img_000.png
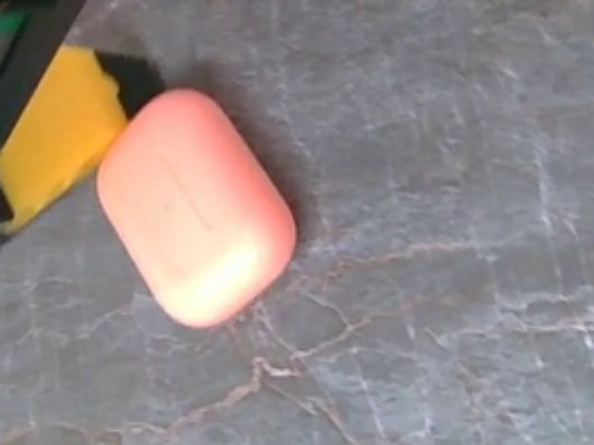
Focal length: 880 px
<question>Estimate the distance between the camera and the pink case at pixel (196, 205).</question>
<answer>22.3 cm.</answer>
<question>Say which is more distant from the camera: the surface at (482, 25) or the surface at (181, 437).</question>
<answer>Probably the surface at (181, 437).</answer>
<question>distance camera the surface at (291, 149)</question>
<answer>Roughly 23.5 cm from the viewpoint.</answer>
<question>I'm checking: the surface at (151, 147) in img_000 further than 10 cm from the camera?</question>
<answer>Yep.</answer>
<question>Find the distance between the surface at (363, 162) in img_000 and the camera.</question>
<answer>22.4 cm from the camera.</answer>
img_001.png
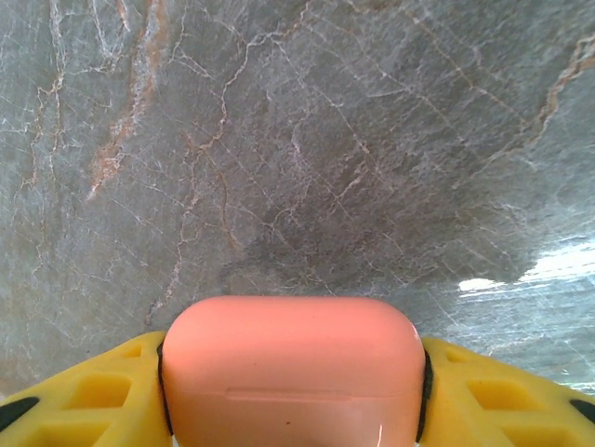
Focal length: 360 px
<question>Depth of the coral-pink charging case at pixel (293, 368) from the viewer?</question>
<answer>I'd say 6.9 cm.</answer>
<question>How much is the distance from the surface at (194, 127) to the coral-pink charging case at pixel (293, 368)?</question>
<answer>8.2 cm or so.</answer>
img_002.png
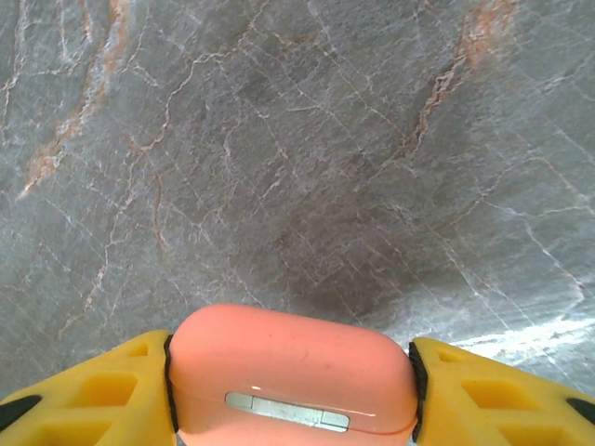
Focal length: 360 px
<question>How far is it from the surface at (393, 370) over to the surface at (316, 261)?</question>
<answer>I'd say 5.0 cm.</answer>
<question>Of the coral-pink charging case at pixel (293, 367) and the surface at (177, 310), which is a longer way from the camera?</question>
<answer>The surface at (177, 310), by depth.</answer>
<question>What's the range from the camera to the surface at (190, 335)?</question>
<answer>Its depth is about 7.9 cm.</answer>
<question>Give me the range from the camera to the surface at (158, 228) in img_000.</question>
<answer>22.9 cm or so.</answer>
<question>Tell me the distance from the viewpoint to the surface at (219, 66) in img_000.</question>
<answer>It's about 24.6 cm away.</answer>
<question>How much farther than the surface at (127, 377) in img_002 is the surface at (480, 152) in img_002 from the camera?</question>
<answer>About 2.7 cm further away.</answer>
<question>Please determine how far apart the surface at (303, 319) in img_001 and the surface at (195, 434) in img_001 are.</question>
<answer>2.8 cm</answer>
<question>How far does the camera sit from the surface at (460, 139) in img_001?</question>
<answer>Maybe 8.6 cm.</answer>
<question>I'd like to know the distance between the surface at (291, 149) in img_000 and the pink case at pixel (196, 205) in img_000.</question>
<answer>About 3.0 cm apart.</answer>
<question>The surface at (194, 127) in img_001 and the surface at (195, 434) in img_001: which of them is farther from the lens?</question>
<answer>The surface at (194, 127) in img_001 is further away.</answer>
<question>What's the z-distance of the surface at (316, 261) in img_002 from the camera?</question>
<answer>Close to 12.1 cm.</answer>
